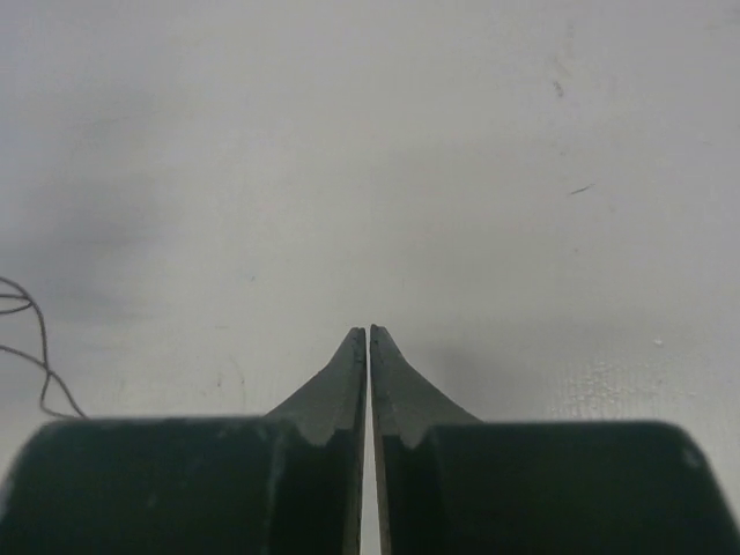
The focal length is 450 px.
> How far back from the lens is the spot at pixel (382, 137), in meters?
About 0.296 meters.
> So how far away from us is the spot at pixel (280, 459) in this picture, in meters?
About 0.032 meters.
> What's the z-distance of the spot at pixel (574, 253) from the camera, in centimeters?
About 24.1 centimeters.
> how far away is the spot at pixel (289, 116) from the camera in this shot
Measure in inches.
About 12.7 inches.
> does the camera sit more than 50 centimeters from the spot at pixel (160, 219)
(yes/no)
No.
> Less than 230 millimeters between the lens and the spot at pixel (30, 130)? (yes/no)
No.
